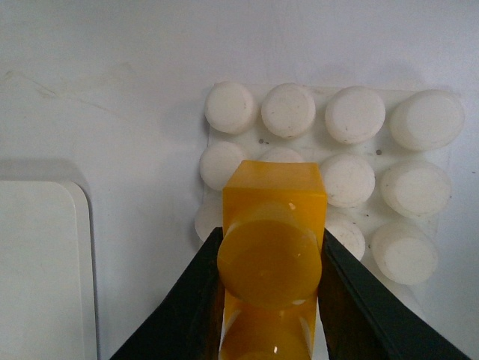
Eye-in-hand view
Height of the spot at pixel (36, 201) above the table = 16 millimetres
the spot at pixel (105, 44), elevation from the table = 0 millimetres
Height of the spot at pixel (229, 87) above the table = 25 millimetres
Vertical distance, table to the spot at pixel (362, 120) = 24 millimetres
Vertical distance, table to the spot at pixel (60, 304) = 16 millimetres
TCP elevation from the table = 74 millimetres
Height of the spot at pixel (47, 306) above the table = 16 millimetres
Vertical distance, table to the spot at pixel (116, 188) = 0 millimetres
